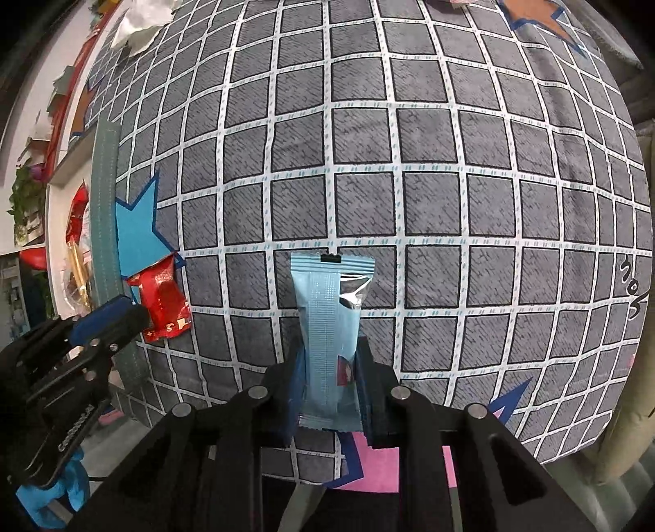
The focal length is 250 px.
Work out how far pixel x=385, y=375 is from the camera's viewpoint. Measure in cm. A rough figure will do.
8 cm
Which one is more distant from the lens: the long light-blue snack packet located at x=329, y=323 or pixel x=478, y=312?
pixel x=478, y=312
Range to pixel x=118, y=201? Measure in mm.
158 mm
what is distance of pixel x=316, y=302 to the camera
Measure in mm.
91 mm
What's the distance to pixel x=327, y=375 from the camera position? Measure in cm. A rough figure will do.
10 cm
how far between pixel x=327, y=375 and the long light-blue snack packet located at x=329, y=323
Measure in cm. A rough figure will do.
2 cm
